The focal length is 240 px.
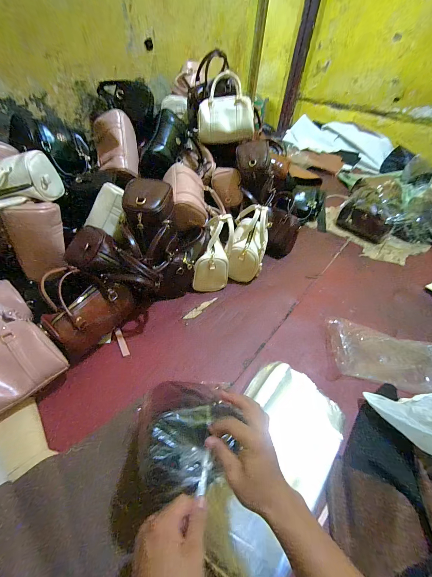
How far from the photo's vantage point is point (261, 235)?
2.694 feet

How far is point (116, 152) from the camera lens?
894 millimetres

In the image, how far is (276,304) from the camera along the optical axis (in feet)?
2.726

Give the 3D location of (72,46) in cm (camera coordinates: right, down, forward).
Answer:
(-52.9, -89.4, 88.2)

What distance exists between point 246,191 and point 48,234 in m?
0.673

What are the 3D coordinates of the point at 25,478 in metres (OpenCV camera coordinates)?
(-0.341, 0.339, 0.426)

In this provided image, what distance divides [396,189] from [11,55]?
1960 millimetres

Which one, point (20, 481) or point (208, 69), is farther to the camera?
point (208, 69)

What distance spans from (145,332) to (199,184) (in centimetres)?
55.7

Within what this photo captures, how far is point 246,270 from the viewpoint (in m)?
0.846

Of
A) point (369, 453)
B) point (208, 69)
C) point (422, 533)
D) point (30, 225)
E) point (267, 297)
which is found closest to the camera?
point (422, 533)

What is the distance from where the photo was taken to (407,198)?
1481 millimetres

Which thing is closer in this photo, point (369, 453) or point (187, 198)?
point (369, 453)

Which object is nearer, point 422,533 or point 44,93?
point 422,533

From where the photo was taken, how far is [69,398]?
1.862 ft

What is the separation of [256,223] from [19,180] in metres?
0.678

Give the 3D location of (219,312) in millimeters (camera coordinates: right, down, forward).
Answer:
(13, 80, 785)

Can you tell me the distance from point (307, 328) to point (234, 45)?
1817 millimetres

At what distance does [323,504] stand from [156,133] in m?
1.208

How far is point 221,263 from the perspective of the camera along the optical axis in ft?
2.561

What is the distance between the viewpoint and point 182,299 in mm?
805

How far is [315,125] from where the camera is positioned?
2263mm

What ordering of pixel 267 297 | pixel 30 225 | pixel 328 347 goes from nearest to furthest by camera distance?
pixel 30 225
pixel 328 347
pixel 267 297
